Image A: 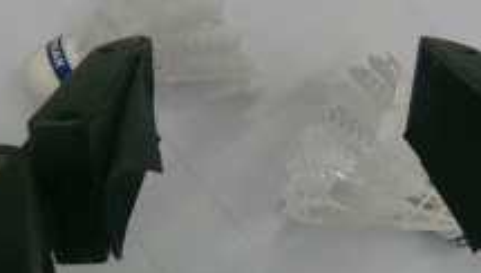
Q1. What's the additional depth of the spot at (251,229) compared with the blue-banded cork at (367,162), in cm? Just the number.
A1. 4.7

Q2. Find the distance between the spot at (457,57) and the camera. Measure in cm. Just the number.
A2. 9.6

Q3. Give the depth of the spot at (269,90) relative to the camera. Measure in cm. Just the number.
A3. 19.7

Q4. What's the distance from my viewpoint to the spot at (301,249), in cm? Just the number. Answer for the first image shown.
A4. 18.3

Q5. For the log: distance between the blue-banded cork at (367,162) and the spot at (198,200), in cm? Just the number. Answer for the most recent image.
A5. 7.3

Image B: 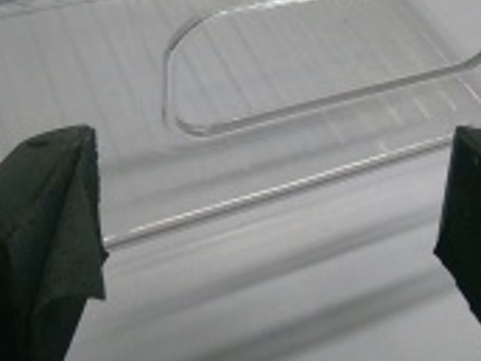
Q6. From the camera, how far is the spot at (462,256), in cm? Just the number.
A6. 10.5

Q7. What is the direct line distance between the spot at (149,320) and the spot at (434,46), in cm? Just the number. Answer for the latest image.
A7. 14.1

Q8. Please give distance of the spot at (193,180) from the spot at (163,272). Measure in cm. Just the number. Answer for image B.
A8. 3.0

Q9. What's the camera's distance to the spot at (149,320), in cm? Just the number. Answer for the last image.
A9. 14.5

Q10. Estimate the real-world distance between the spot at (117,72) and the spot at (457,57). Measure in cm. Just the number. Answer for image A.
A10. 6.8

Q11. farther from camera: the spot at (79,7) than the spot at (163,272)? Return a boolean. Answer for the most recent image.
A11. false

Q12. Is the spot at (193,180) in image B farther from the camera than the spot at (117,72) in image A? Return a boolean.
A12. true

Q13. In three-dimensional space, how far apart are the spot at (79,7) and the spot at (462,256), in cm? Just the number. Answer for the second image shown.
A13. 7.5

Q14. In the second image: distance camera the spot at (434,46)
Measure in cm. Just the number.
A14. 21.6

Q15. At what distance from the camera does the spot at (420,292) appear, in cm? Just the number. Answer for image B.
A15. 15.8

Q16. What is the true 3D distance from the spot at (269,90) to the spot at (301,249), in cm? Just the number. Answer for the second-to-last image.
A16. 6.3

